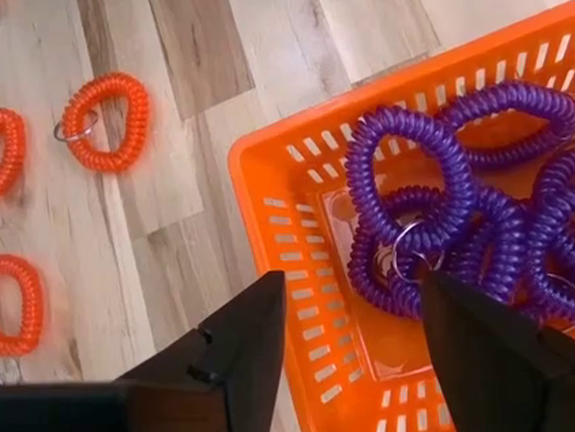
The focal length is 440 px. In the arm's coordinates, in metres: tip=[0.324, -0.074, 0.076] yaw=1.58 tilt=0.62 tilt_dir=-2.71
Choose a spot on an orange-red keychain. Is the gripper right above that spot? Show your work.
Orange-red keychain: at (0, 123)
Where the gripper would land: (393, 292)
Gap right in the picture ≈ -0.225 m
Gap up in the picture ≈ 0.096 m
Picture right, in the arm's axes = (cos(yaw), sin(yaw)) = (cos(1.58), sin(1.58)) = (-0.009, 1.000)
Picture up, in the arm's axes = (-sin(yaw), cos(yaw)) = (-1.000, -0.009)
Move = gap right * picture right + gap up * picture up = -0.225 * (-0.009, 1.000) + 0.096 * (-1.000, -0.009) = (-0.094, -0.226) m
New position = tip + move = (0.324, -0.074) + (-0.094, -0.226) = (0.230, -0.300) m
Length of the move = sqrt((-0.094)^2 + (-0.226)^2) = 0.245 m
Lined up (within 0.02 m)? 0.245 >= 0.02, so no
